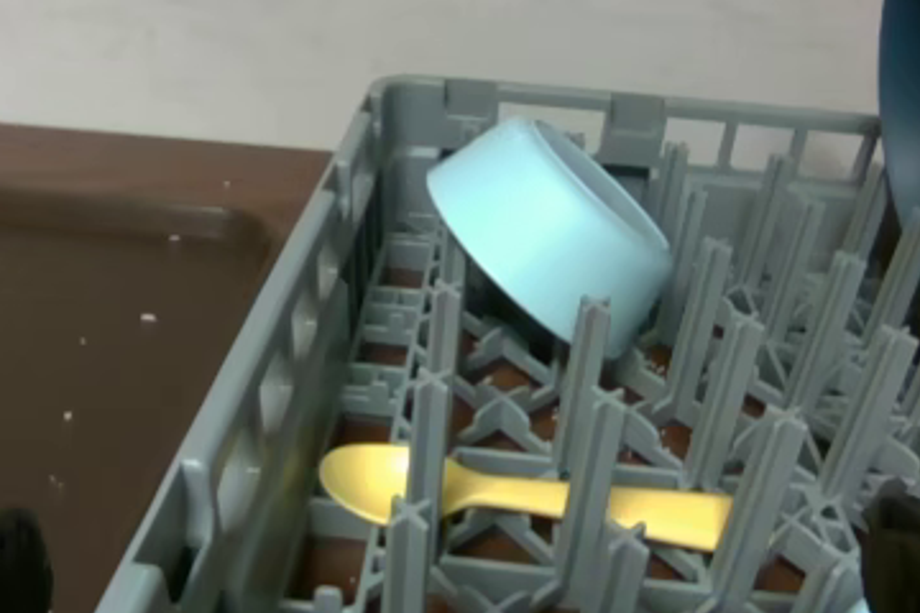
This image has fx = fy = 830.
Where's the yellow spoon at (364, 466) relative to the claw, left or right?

Left.

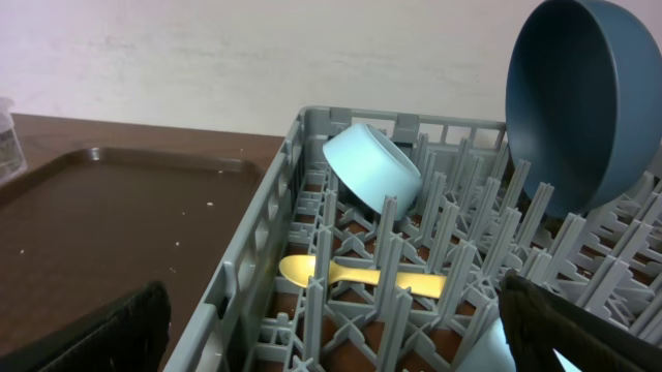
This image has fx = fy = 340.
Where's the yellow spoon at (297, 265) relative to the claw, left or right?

Left.

